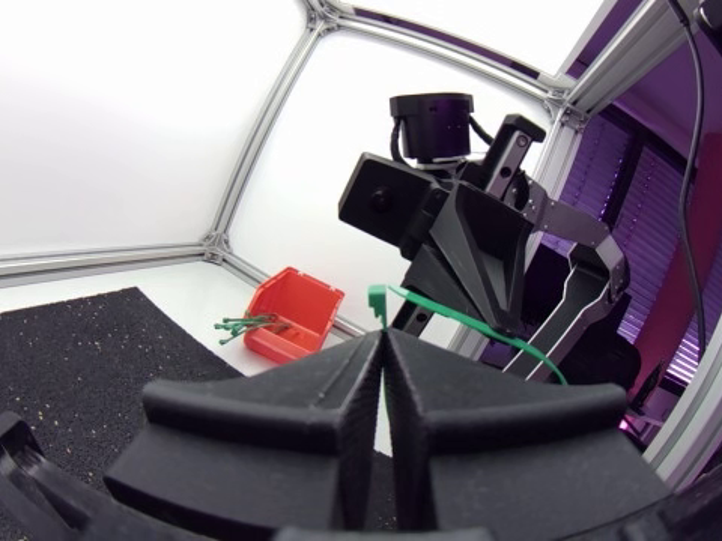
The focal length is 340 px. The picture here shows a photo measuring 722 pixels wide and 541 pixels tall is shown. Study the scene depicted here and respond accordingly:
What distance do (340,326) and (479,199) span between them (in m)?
0.718

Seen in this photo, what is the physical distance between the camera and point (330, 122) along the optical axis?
2.713 ft

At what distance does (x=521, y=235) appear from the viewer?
0.534 feet

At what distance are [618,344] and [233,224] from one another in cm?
155.1

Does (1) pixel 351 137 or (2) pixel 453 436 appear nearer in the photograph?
(2) pixel 453 436

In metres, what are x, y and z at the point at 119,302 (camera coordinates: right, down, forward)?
(-0.421, 0.064, 0.485)

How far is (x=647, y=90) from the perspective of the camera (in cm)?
152.4

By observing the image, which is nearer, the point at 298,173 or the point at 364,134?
the point at 364,134

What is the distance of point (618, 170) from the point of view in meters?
2.066

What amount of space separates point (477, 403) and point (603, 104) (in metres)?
0.798

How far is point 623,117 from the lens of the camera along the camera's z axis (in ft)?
6.290

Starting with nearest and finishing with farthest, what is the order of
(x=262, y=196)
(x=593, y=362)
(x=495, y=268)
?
(x=495, y=268), (x=262, y=196), (x=593, y=362)

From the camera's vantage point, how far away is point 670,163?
1.840 meters

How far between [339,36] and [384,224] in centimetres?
85.6

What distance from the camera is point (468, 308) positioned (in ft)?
0.426

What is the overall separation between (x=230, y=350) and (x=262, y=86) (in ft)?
2.198

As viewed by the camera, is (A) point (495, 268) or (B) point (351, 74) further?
(B) point (351, 74)

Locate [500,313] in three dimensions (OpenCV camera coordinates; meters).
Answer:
(0.051, 0.016, 0.117)

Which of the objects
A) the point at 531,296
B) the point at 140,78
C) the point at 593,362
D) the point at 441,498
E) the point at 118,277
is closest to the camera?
the point at 441,498

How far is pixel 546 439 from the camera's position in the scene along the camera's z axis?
38 mm

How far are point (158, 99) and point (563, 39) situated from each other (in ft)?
2.649

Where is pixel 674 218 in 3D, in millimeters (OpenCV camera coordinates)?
(2569, -369, 1893)

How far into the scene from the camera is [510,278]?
0.142 meters
